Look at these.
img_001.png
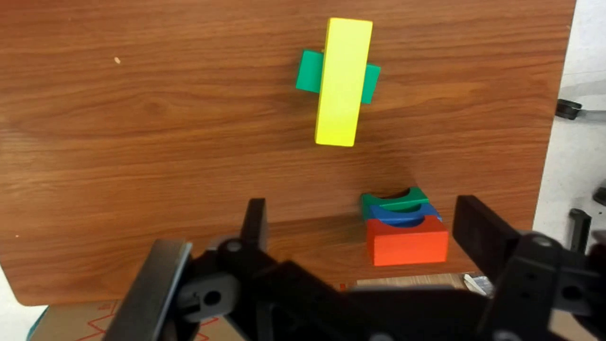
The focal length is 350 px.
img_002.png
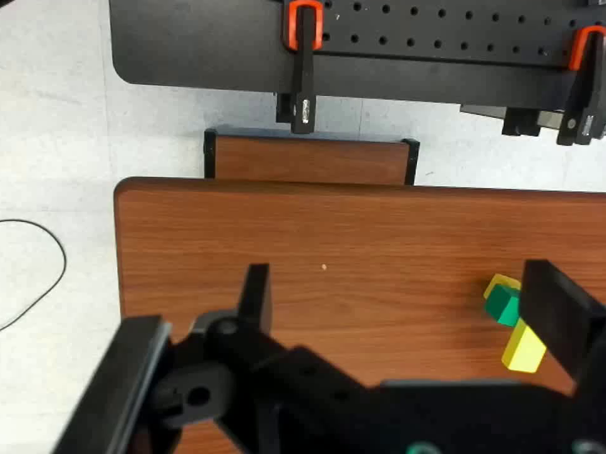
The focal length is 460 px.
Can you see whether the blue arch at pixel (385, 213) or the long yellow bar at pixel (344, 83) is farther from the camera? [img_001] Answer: blue arch
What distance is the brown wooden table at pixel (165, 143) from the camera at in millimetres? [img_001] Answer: 348
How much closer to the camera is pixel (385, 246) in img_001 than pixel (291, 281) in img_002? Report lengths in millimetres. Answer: 165
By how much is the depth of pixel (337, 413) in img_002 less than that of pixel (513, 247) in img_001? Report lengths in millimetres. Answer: 43
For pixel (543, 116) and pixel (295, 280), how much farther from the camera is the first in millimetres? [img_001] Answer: 255
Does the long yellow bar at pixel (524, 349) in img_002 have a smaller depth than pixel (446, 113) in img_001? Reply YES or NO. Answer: NO
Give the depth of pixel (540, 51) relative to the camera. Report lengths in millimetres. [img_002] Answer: 427
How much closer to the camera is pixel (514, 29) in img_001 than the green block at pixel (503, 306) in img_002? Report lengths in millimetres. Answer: 118
